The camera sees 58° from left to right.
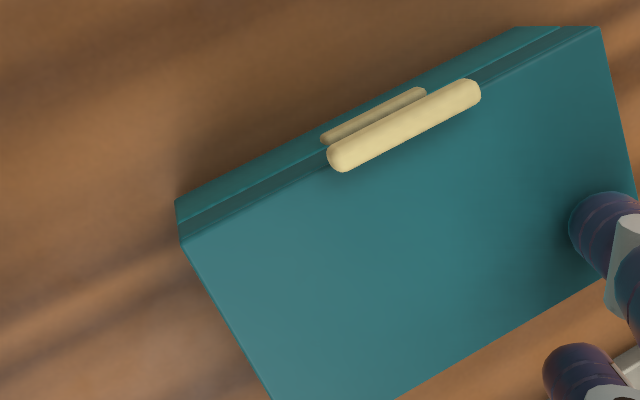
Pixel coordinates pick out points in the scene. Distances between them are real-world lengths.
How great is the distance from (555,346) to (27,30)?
0.862ft

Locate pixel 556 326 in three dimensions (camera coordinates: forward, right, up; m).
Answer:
(0.277, 0.115, -0.061)

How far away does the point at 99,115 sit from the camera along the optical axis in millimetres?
194

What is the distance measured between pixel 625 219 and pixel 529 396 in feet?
0.501

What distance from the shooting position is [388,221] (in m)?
0.183

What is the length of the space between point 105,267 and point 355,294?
9.3cm

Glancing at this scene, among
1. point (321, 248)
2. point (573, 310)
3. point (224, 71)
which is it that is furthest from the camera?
point (573, 310)

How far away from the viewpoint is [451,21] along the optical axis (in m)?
0.220

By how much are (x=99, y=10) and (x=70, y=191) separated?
6.2 cm

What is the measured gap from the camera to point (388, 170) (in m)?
0.178

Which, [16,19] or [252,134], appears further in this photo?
[252,134]

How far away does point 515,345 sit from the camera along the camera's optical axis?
274mm

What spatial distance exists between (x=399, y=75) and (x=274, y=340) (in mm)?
110

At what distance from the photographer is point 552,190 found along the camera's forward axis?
19.7 cm

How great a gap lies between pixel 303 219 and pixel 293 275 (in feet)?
0.061

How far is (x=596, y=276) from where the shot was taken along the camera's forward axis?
0.213 m

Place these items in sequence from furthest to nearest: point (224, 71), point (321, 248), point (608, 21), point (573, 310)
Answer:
point (573, 310), point (608, 21), point (224, 71), point (321, 248)

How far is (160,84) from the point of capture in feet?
0.646

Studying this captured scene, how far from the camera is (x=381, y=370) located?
7.80 inches

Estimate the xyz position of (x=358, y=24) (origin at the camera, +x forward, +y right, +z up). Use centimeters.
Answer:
(21.0, 1.4, 6.4)

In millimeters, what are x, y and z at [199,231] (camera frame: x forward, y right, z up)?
(168, -35, -9)

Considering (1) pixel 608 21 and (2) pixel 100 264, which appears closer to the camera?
(2) pixel 100 264
